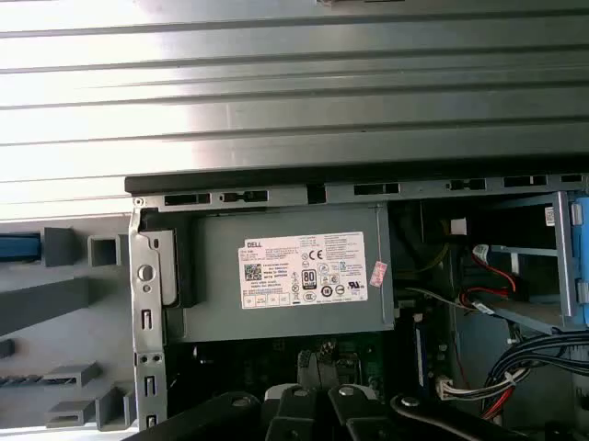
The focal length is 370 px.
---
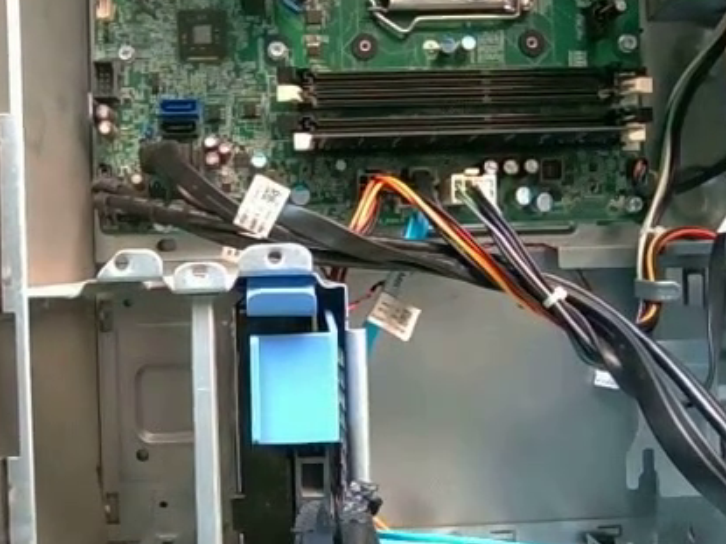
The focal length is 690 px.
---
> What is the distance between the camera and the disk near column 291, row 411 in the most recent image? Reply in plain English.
About 164 millimeters.
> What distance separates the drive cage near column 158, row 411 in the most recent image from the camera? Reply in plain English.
310 millimeters from the camera.
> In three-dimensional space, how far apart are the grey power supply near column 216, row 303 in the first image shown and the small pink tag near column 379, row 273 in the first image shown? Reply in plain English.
That's roughly 101 millimeters.
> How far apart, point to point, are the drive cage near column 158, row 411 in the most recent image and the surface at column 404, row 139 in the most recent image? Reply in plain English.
roughly 164 millimeters
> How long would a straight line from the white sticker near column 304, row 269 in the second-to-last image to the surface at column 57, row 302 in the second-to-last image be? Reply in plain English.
Around 241 millimeters, point to point.
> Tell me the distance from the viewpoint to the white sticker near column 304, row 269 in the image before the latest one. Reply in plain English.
Approximately 223 millimeters.
